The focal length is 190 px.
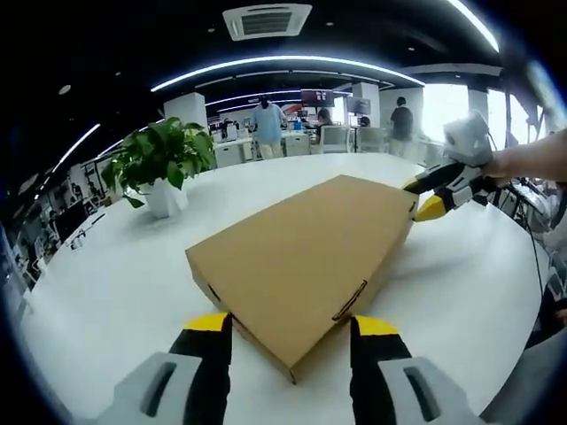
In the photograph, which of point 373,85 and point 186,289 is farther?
point 373,85

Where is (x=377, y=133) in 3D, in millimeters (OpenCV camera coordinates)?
(1415, -1625, 2555)

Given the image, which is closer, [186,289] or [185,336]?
[185,336]

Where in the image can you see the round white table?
(115, 283)

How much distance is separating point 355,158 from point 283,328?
0.981m

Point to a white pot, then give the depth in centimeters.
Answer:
(165, 199), 45.2 centimeters

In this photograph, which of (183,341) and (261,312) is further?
(261,312)

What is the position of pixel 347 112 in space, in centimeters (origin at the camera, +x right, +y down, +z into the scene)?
(106.3, -227.8, 295.8)

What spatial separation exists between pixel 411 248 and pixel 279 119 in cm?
271.9

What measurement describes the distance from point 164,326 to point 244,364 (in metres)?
0.129

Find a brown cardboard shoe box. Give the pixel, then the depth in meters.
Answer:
[301,257], 0.143 meters

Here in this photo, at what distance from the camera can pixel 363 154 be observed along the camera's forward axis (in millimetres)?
1013

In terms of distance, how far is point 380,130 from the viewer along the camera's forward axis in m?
2.507

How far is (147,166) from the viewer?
1.137ft

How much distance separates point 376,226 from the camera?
6.83 inches

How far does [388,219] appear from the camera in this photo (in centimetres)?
18.3

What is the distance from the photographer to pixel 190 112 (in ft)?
12.997

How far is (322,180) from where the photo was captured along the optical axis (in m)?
0.607

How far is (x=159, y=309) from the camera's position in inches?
8.17

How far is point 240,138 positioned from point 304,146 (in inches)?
112.96
